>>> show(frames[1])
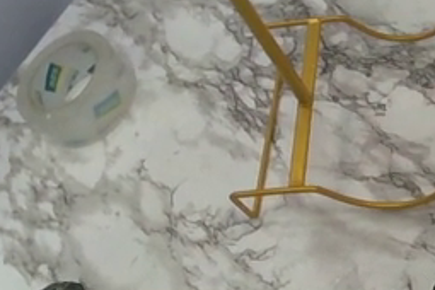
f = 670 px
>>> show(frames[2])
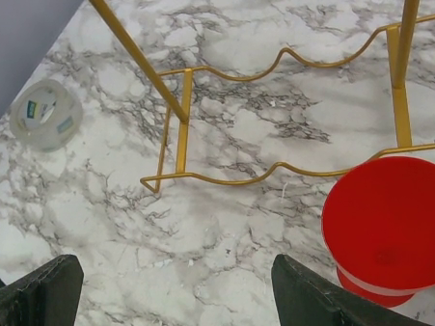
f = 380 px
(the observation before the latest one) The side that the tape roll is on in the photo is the left.
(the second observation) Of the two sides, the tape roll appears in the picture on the left.
